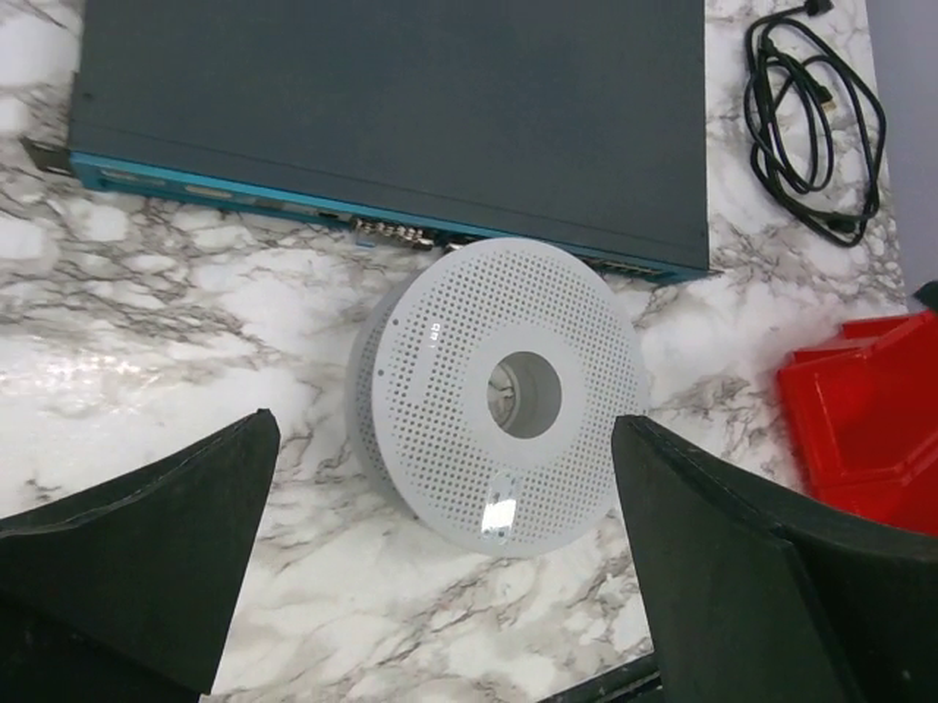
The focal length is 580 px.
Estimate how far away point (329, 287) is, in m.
0.378
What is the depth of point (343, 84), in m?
0.347
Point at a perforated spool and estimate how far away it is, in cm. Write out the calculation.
Location: (519, 489)
Endpoints: (449, 538), (552, 248)
Span in pixels = √((552 − 449)² + (538 − 248)²) = 308 px
True span ≈ 19.3 cm
Depth = focal length × true span / span in pixels = 580 × 19.3 / 308 = 36.3 cm
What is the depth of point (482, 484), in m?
0.343
